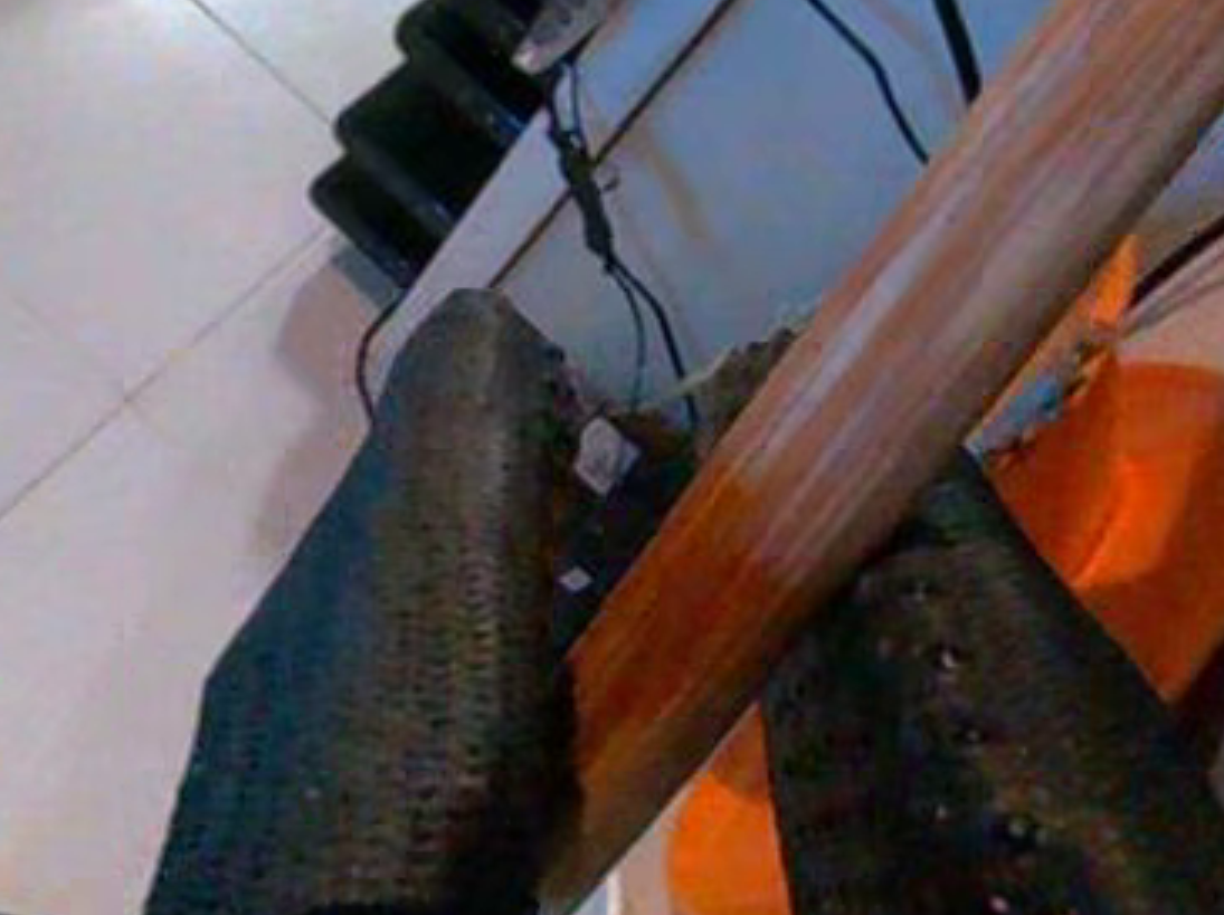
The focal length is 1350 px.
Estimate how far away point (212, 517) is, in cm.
86.5
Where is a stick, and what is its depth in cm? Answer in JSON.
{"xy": [1061, 122], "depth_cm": 7.6}
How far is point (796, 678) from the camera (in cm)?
7.9
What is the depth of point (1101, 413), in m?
0.38
